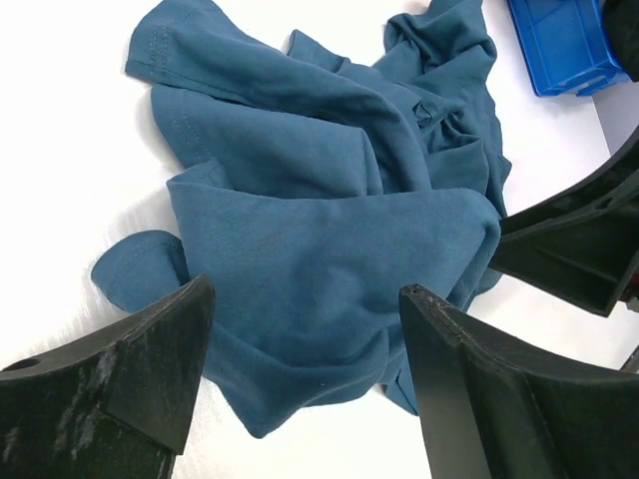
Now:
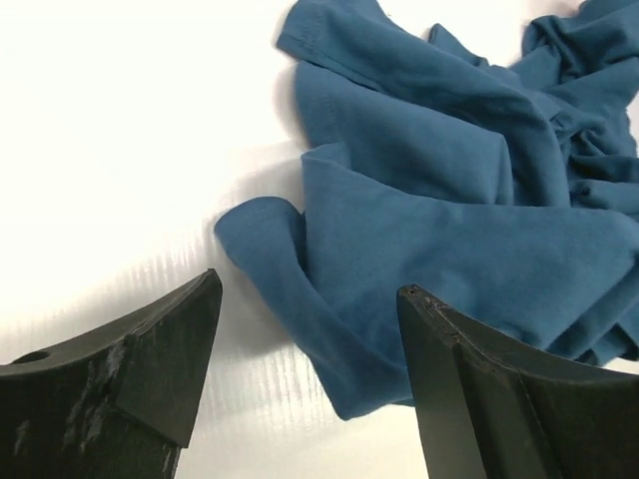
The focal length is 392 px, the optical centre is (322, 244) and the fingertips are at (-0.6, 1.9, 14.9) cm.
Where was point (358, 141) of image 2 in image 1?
[229, 156]
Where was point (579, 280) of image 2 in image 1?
[448, 257]
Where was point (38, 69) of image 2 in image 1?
out of view
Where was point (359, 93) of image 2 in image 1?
[219, 109]
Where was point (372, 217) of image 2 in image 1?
[251, 229]
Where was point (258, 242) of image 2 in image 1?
[138, 280]
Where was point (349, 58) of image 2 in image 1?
[205, 75]
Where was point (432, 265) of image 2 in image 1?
[320, 265]
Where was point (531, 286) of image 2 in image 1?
[410, 269]
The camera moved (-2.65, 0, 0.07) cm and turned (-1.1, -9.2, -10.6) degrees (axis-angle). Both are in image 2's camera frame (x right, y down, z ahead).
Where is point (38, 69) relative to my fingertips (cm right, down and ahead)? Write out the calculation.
Match in image 1: out of view, so can't triangulate
Estimated depth ≈ 17.0 cm
Right of the camera ≈ -12.5 cm
Down from the camera ≈ -7.7 cm
Offset = (right, down, depth) − fingertips = (-12.5, -7.7, 17.0) − (-0.6, 1.9, 14.9) = (-11.9, -9.6, 2.1) cm
Between the fingers? no
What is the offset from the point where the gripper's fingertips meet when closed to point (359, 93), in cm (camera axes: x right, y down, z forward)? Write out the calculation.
Match in image 1: (219, 109)
Lens distortion: small
Without the rotation = (219, 109) rotated by (1.1, 9.2, 10.6) degrees = (310, 93)
Disparity in x = 310 − 359 = -49 px
Pixels from centre = 310 − 322 = -12 px
Depth = (focal length × move right − pixels from centre × move ahead) ÷ disparity = (392 × (-2.65) − (-12) × 0.07) ÷ (-49) = (-1038.8 − (-0.84)) ÷ (-49) = -1037.96 ÷ (-49) = 21.2 cm
Right of the camera = (x − centre x) × depth ÷ focal length = (359 − 322) × 21.2 ÷ 392 = 2.0 cm
Down from the camera = (y − centre y) × depth ÷ focal length = (93 − 244) × 21.2 ÷ 392 = -8.2 cm
Offset = (right, down, depth) − fingertips = (2.0, -8.2, 21.2) − (-0.6, 1.9, 14.9) = (2.6, -10.1, 6.3) cm
Between the fingers? no
